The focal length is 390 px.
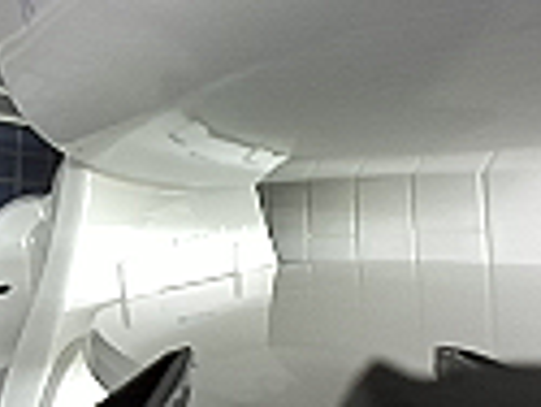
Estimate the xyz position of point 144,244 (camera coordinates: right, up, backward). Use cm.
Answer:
(-12.7, -4.1, -38.2)

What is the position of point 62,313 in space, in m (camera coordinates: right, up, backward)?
(-0.176, -0.094, -0.315)

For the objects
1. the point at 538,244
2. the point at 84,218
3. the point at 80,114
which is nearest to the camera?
the point at 80,114

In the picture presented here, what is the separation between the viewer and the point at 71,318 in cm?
31.9

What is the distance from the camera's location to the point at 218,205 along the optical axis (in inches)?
18.19

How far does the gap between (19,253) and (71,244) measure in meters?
0.369

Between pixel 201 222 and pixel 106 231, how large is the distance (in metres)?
0.114

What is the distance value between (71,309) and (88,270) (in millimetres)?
36

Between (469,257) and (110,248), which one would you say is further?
(469,257)

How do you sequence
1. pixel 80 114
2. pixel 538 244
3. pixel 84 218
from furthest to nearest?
pixel 538 244 → pixel 84 218 → pixel 80 114

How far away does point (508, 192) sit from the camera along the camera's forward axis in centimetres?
47.8

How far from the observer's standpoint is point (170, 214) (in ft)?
1.348

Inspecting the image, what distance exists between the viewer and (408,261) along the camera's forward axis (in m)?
0.531

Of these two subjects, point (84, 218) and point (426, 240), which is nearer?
point (84, 218)

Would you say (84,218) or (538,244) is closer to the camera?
(84,218)

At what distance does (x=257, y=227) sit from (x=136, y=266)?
0.183m

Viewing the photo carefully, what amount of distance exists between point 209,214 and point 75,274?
6.57 inches

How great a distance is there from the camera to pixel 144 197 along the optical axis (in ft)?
1.285

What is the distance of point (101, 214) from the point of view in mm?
353

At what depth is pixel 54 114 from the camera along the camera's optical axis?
0.272 m

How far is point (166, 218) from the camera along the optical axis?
406mm

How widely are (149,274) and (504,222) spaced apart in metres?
0.414

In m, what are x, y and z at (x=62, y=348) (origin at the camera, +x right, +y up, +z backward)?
(-0.175, -0.122, -0.311)
